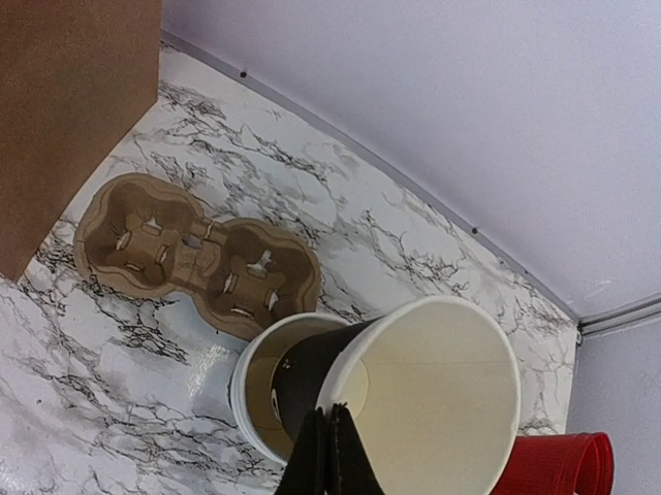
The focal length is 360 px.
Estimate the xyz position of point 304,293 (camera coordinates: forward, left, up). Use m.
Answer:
(0.307, 0.016, -0.042)

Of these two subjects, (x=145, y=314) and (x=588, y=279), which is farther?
(x=588, y=279)

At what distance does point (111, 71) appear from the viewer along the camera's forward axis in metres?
0.250

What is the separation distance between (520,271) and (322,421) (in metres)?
0.531

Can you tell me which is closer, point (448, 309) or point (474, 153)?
point (448, 309)

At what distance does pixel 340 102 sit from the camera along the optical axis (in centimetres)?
44.2

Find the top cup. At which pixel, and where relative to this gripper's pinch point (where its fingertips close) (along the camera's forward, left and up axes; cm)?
(434,402), offset (5.5, -5.1, -2.1)

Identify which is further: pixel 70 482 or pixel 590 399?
pixel 590 399

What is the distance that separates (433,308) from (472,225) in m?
0.445

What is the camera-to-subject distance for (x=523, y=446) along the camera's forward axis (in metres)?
0.303

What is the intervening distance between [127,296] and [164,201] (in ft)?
0.301

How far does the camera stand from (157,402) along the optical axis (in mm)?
261

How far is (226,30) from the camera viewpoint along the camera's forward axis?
15.93 inches

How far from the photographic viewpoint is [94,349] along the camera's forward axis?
255 millimetres

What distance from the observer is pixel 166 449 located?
24.8 centimetres

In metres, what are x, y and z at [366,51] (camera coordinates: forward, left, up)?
(0.366, -0.050, 0.222)

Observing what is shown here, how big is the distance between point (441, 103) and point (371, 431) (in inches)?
14.12

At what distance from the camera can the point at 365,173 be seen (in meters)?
0.449
